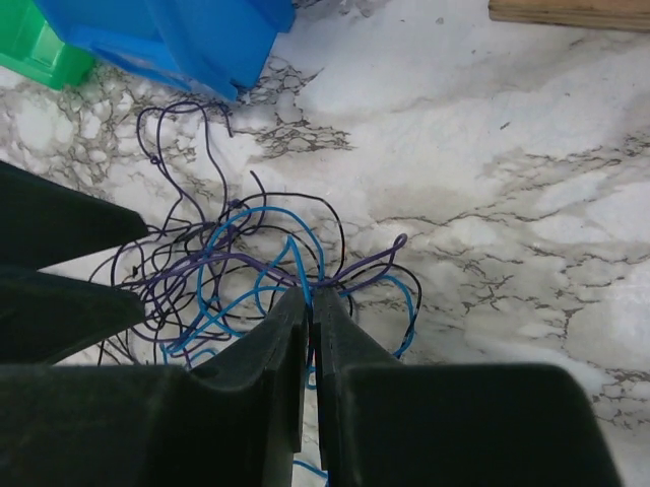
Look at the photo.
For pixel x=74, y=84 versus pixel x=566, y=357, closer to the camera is pixel x=566, y=357.
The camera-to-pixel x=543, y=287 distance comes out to seventeen centimetres.
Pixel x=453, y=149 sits twenty centimetres from the camera.
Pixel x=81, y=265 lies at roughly thirty-three centimetres from the camera.
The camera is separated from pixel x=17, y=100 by forty-two centimetres.
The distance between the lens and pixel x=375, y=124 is twenty-two centimetres.
